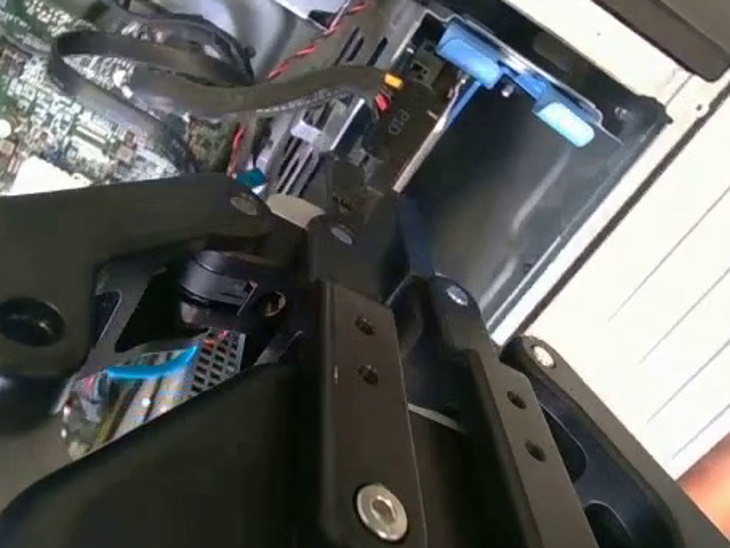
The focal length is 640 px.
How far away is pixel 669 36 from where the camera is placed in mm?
151

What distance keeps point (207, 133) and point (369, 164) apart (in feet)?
0.48

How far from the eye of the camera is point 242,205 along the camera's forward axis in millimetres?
109

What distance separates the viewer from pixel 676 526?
89mm

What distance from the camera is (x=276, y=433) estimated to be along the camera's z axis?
78mm

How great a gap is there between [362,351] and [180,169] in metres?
0.25

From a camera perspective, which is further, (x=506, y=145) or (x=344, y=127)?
(x=506, y=145)

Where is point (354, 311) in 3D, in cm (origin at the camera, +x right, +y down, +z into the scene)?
(-0.2, 0.6, 9.5)

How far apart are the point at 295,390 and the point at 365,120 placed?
112 millimetres

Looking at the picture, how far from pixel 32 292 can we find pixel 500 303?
152 millimetres

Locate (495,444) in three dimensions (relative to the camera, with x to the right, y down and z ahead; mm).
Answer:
(17, 22, 84)

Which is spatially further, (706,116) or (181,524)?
(706,116)

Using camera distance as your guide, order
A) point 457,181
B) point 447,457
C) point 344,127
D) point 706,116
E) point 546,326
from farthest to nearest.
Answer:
point 546,326
point 457,181
point 344,127
point 706,116
point 447,457

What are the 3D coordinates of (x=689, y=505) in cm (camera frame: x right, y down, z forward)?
(4.7, 3.4, 9.6)

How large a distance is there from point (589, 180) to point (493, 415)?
121mm

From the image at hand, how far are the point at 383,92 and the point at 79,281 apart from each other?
0.11 m

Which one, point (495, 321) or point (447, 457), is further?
point (495, 321)

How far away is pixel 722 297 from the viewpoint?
393 millimetres

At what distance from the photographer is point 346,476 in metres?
0.07

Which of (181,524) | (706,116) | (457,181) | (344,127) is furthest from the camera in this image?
(457,181)

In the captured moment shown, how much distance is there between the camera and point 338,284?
0.10 m

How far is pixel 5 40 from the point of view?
0.903ft

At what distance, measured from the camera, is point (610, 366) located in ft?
1.35
